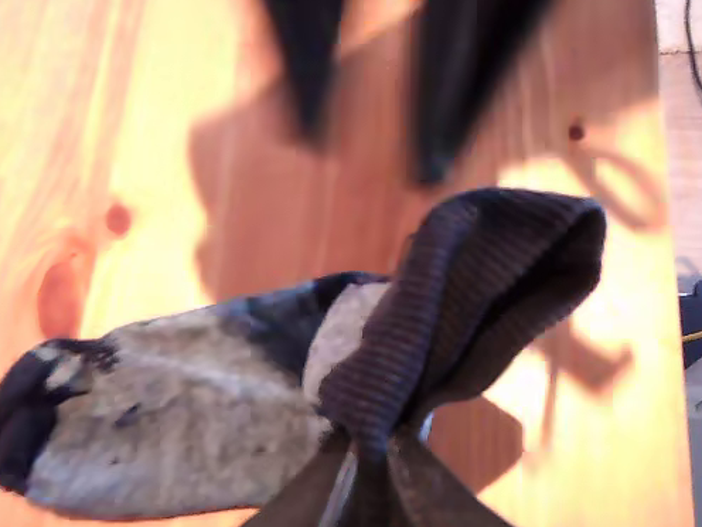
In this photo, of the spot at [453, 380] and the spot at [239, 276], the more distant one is the spot at [239, 276].
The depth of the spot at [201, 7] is thirty-one centimetres.
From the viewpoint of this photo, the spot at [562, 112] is twenty-seven centimetres away.
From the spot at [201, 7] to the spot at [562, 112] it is seventeen centimetres.
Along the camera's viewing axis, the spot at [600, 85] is twenty-seven centimetres out.
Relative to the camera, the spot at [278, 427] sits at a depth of twenty-three centimetres.
